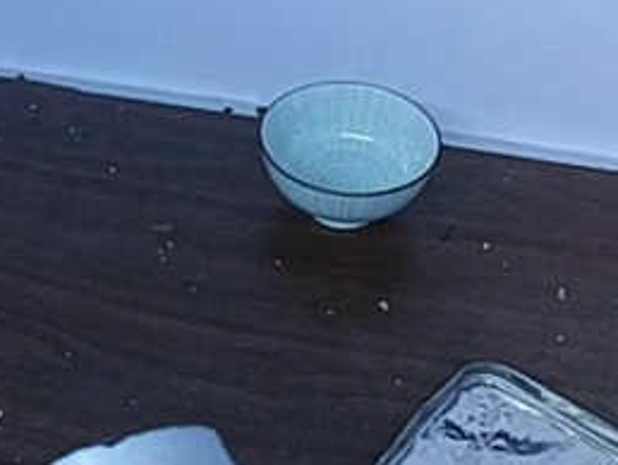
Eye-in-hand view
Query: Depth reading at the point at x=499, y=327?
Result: Approx. 46.8 centimetres.
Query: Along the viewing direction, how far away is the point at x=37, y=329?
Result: Approx. 44.7 centimetres.
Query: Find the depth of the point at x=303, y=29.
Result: Approx. 57.7 centimetres.
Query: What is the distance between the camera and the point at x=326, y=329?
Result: Approx. 46.2 centimetres.
